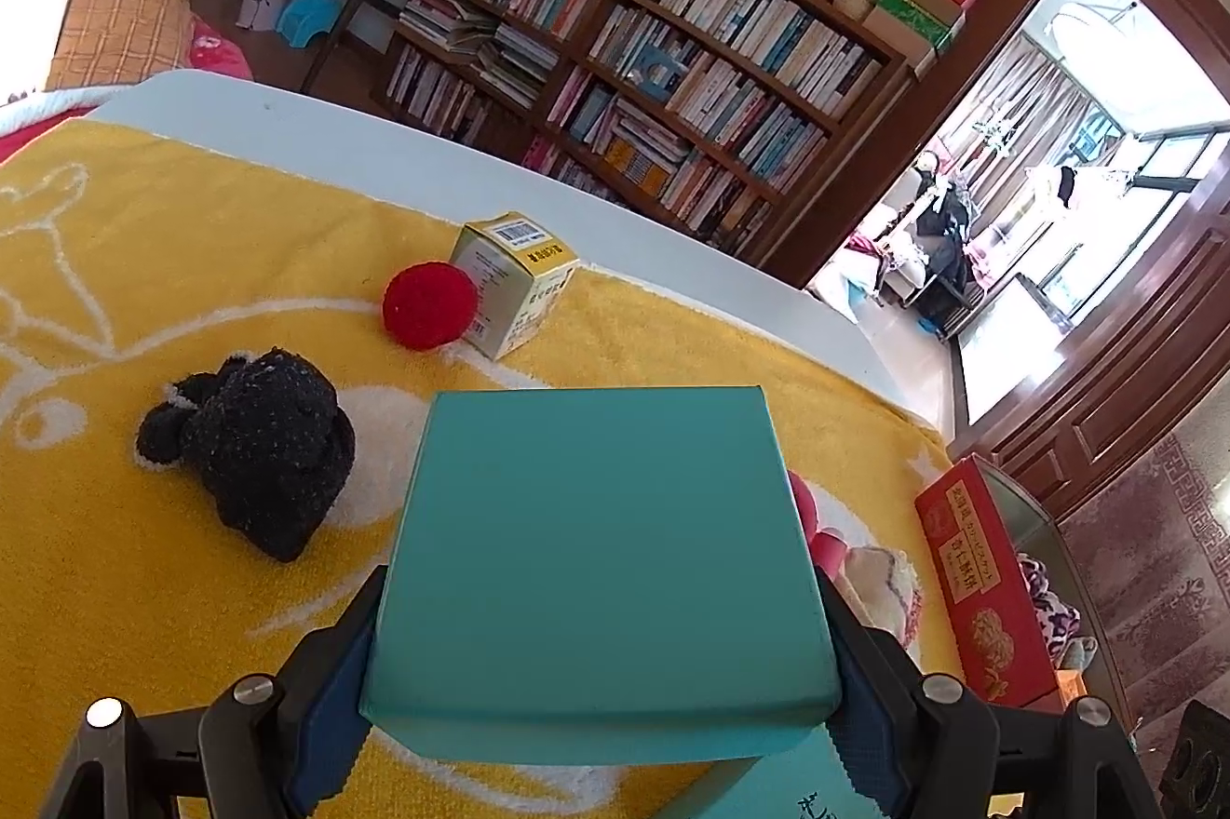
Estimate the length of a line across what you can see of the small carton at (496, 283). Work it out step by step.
Physical span ≈ 6.6 cm
Edges: (463, 337), (535, 223)
Apparent span = sqrt((535 - 463)^2 + (337 - 223)^2) = 135 px
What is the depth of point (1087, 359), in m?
1.127
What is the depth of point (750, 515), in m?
0.109
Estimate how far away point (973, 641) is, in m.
0.290
